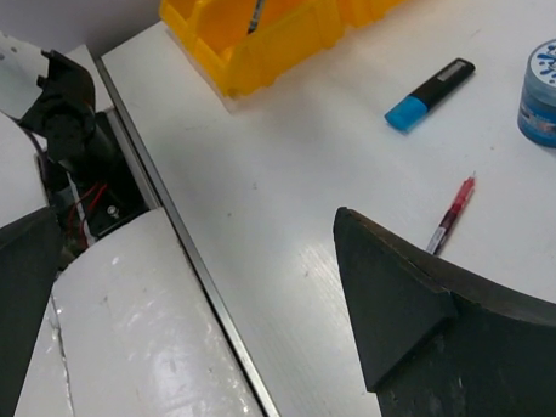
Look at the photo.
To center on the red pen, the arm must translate right.
